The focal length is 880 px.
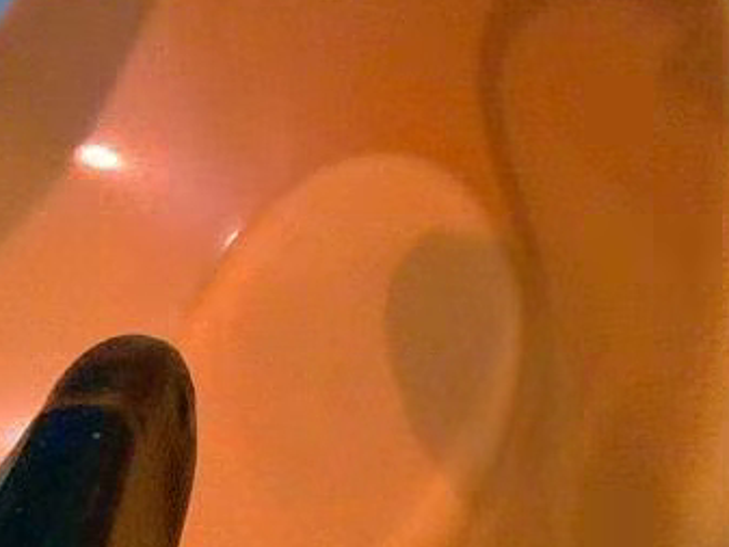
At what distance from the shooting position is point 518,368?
0.13 meters

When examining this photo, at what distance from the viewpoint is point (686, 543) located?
6.2 cm

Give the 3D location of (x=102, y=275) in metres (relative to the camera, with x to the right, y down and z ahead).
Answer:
(-0.059, 0.001, 0.194)

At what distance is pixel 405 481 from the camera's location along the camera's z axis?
0.14 m

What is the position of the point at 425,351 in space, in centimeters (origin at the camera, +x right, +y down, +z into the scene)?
(1.0, 1.3, 14.6)

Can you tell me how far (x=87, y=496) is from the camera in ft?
0.22

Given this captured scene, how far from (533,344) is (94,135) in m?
0.12

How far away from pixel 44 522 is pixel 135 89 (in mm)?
143

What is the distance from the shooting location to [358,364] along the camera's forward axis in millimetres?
155

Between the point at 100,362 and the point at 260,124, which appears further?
the point at 260,124

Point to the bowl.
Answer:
[351,277]

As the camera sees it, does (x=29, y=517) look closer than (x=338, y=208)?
Yes

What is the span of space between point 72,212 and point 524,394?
0.12m

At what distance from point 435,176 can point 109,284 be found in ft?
0.27

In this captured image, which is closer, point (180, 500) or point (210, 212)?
point (180, 500)

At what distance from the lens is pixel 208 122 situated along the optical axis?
0.19m

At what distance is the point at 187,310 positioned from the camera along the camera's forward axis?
0.19m

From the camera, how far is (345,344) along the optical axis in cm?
15.9
